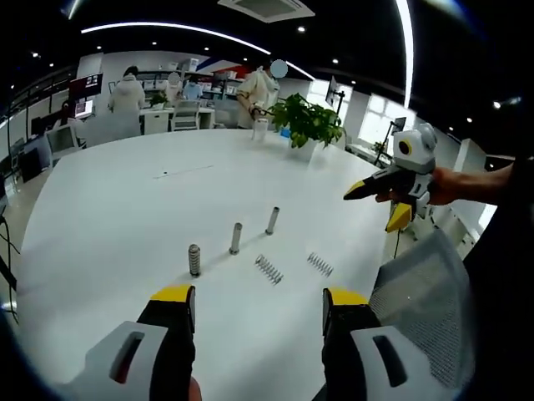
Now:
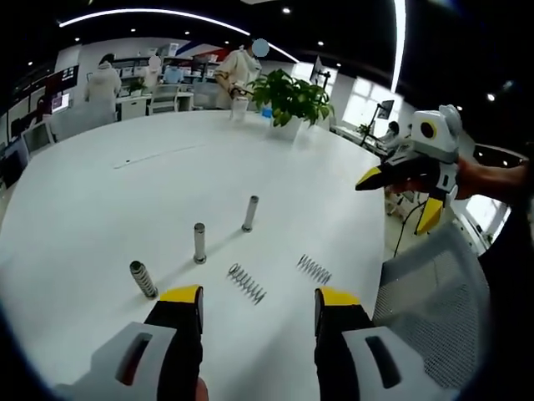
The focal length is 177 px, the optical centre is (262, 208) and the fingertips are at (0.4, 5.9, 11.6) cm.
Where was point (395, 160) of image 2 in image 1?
[378, 174]
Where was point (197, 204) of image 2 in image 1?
[225, 212]
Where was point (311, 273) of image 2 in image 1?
[318, 268]
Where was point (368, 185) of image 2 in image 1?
[355, 195]
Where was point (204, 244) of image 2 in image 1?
[239, 239]
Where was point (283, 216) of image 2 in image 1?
[298, 224]
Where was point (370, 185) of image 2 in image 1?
[357, 195]
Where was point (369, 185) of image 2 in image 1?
[356, 195]
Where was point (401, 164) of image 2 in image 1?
[383, 177]
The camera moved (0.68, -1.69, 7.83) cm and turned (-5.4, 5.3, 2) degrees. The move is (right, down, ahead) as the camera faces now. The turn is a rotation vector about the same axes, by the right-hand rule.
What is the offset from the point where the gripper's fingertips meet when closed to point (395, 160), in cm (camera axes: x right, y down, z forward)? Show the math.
In image 1: (378, 174)
Lens distortion: too large to triangulate
Estimated depth ≈ 20.3 cm
Right of the camera ≈ 20.1 cm
Down from the camera ≈ -7.2 cm
From the fingertips = (right, down, depth) − fingertips = (20.1, -7.2, 20.3) − (0.4, 5.9, 11.6) = (19.7, -13.1, 8.7) cm
Would closing now pinch that exact spot? no
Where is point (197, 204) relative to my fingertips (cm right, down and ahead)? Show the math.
In image 1: (225, 212)
Lens distortion: too large to triangulate
Estimated depth ≈ 28.6 cm
Right of the camera ≈ -11.1 cm
Down from the camera ≈ -0.7 cm
From the fingertips = (right, down, depth) − fingertips = (-11.1, -0.7, 28.6) − (0.4, 5.9, 11.6) = (-11.5, -6.6, 17.0) cm
Would closing now pinch that exact spot? no
